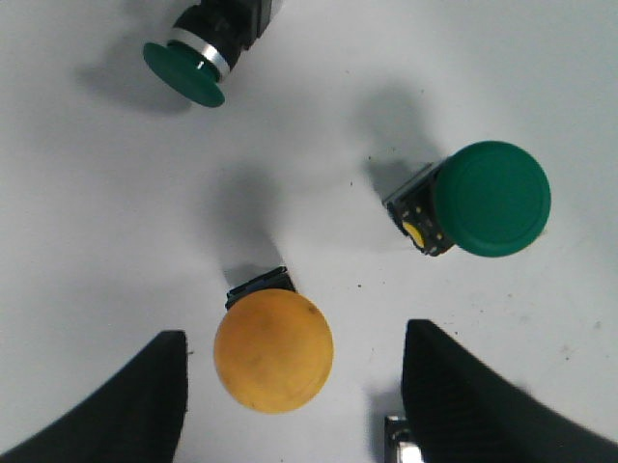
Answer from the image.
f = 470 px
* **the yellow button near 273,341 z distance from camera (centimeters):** 15
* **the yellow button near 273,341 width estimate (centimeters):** 4
